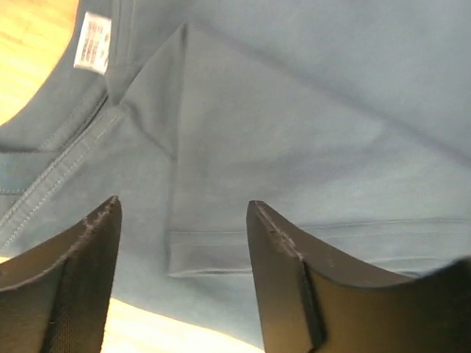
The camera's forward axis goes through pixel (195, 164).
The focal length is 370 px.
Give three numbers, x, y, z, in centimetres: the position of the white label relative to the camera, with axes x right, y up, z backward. (-5.3, 6.6, -19.4)
